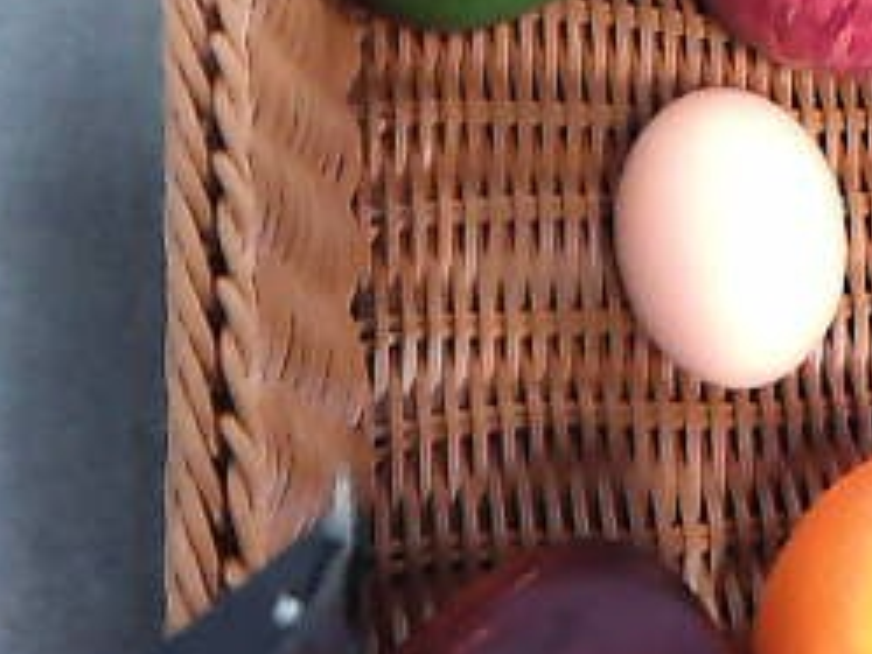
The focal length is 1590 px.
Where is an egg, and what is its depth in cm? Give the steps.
Pixel: (733, 208)
Edges: (730, 89), (730, 386)
Size in the image = 386 − 89 = 297 px
Real size ≈ 5.8 cm
Distance = focal length × real size / size in the image = 1590 × 5.8 / 297 = 31.1 cm
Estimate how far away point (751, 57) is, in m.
0.353
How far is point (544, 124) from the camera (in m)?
0.332
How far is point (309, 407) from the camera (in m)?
0.264
